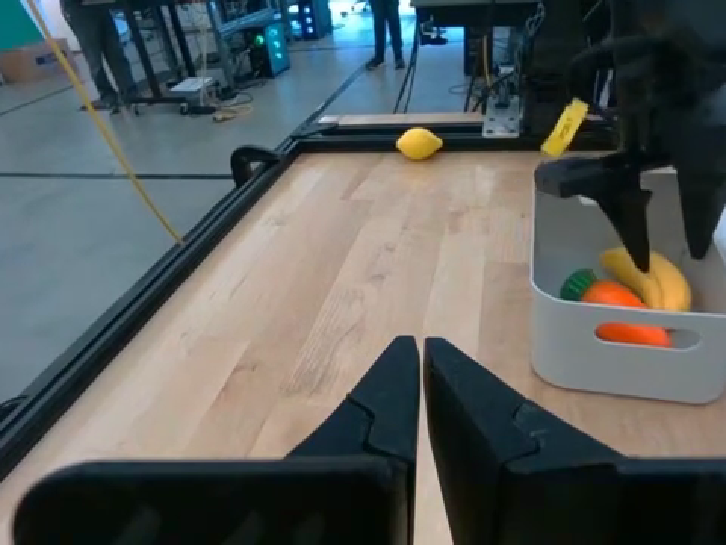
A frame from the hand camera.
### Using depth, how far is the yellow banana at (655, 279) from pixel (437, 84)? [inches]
Around 152.8in, point to point.

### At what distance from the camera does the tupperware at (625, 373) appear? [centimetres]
31.3cm or so.

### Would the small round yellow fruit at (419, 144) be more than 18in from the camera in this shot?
yes

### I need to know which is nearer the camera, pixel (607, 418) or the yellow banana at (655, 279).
Going with pixel (607, 418).

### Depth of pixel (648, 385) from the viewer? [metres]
Depth: 0.314m.

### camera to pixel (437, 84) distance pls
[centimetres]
Pixel (437, 84) sits about 392.6cm away.

